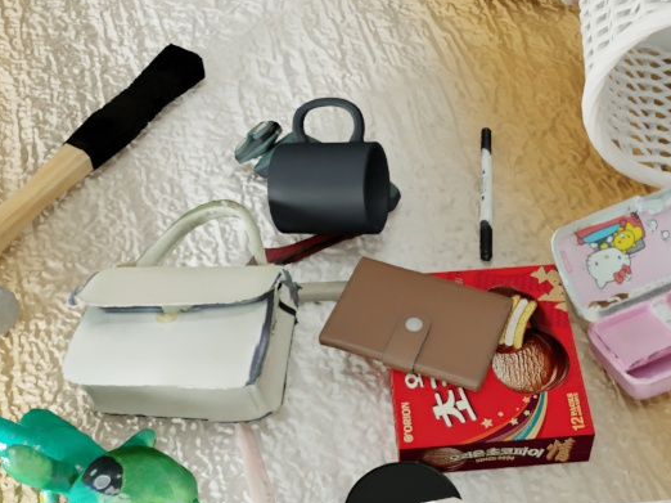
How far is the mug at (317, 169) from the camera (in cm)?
91.1
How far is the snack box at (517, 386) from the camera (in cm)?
85.0
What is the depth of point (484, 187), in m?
0.97
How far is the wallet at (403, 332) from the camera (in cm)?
84.2
